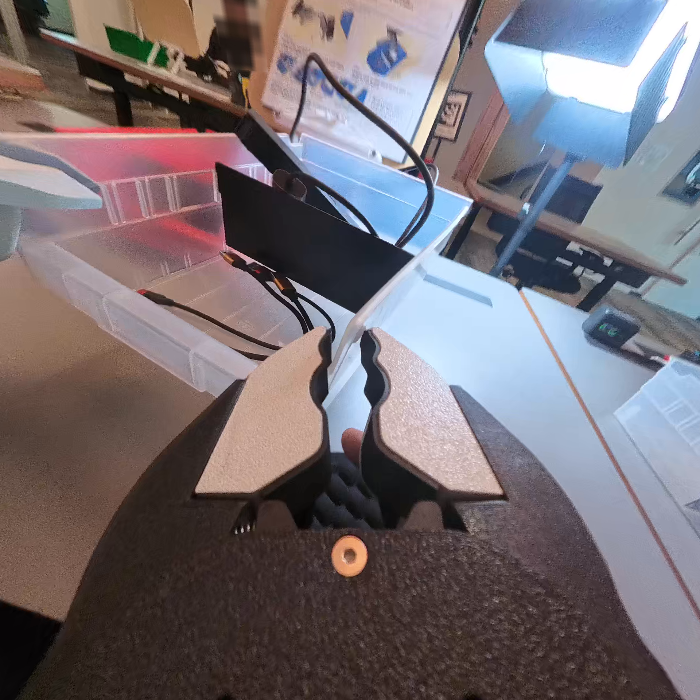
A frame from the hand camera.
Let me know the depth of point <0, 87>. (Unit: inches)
24.3 inches
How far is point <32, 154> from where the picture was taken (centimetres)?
16.4 centimetres
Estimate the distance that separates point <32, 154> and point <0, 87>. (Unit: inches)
33.2 inches
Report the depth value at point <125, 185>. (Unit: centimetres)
20.6 centimetres
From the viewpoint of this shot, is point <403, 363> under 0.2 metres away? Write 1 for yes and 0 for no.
1
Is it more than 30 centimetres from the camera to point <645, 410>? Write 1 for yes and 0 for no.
1
